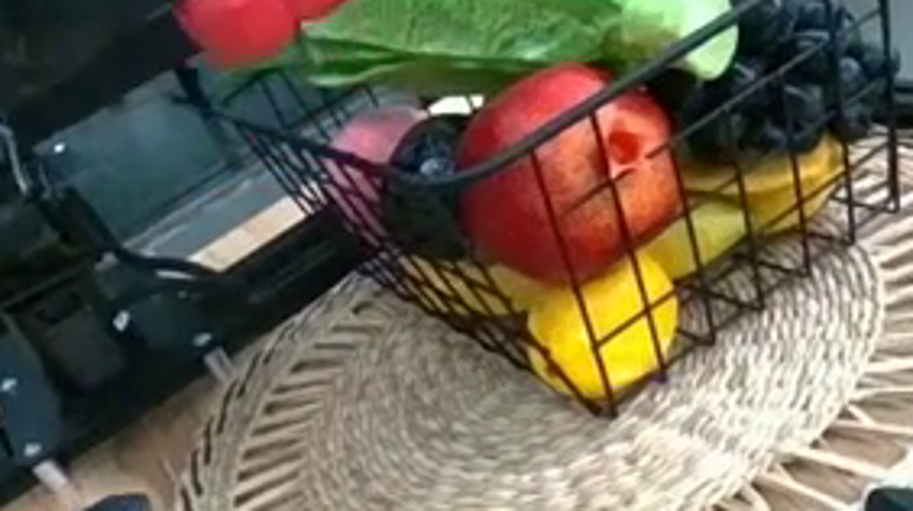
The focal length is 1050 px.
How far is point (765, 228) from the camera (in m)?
0.42
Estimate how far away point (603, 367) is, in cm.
38.8
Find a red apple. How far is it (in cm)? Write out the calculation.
Position in the image: (568, 166)
Edge pixels: (551, 69), (582, 283)
Apparent size = √((582 − 551)² + (283 − 69)²) = 216 px
Actual size ≈ 7.8 cm
Distance = focal length × actual size / apparent size = 1050 × 7.8 / 216 = 37.9 cm
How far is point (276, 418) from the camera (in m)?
0.51
